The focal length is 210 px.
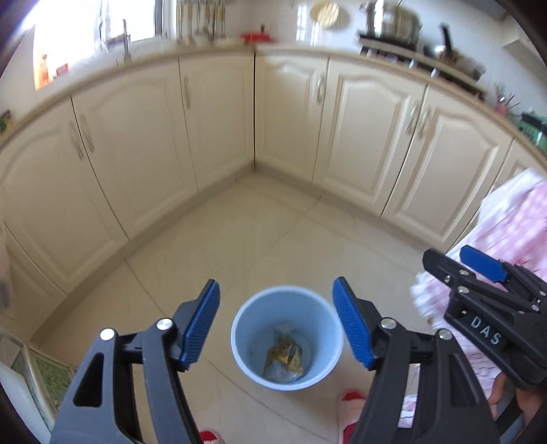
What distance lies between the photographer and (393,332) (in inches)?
2.53

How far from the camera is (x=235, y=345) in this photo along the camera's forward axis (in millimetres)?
381

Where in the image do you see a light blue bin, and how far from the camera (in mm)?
[286,337], 581 mm

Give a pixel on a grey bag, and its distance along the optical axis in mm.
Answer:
(284, 357), 495 mm

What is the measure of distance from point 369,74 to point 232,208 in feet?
2.988

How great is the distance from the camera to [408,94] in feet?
1.796

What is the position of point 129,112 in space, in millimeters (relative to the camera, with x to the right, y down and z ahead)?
(-518, -413, 523)

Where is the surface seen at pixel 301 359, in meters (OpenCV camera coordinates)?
(0.071, 0.361, 0.496)

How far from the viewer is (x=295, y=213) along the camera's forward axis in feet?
3.510

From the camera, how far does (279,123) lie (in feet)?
3.293

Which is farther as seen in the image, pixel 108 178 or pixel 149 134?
pixel 149 134

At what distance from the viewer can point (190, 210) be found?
1.049m

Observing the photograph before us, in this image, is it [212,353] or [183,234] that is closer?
[212,353]

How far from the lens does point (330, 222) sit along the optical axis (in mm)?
1039

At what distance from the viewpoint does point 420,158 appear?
66.6 cm

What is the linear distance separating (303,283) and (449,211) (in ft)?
2.372

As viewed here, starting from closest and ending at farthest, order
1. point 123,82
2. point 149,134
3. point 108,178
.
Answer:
1. point 123,82
2. point 108,178
3. point 149,134

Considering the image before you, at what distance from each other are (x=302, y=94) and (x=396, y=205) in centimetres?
67.6

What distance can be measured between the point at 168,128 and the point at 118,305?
0.756 m
